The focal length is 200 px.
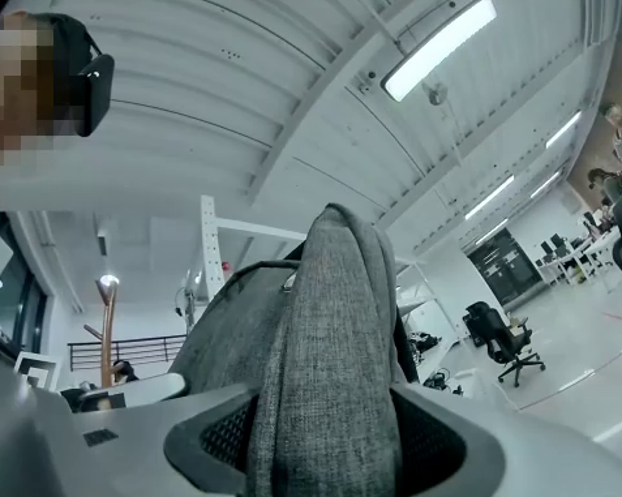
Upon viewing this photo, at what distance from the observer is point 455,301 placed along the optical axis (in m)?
3.822

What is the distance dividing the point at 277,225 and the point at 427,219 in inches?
103.98

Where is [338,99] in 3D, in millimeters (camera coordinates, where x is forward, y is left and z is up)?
(1431, -190, 1202)

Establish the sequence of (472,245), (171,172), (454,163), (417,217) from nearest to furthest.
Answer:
(171,172)
(454,163)
(417,217)
(472,245)

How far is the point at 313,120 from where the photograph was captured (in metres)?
1.347

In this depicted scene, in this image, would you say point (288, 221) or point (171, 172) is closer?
point (171, 172)

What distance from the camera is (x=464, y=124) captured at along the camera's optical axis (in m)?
1.877

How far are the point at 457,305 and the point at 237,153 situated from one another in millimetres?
5054

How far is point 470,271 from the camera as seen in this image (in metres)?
3.844

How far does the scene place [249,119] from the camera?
1353mm

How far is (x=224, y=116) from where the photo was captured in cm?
127.1

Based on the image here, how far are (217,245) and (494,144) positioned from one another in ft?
12.389

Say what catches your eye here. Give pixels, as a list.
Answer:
- grey woven strap [326,325]

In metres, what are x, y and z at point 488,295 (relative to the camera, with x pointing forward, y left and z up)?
(3.505, -4.188, -0.964)

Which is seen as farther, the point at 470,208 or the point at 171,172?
the point at 470,208

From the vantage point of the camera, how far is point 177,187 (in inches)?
58.10

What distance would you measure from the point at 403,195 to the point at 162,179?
2.740m

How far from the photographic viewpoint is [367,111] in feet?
5.162
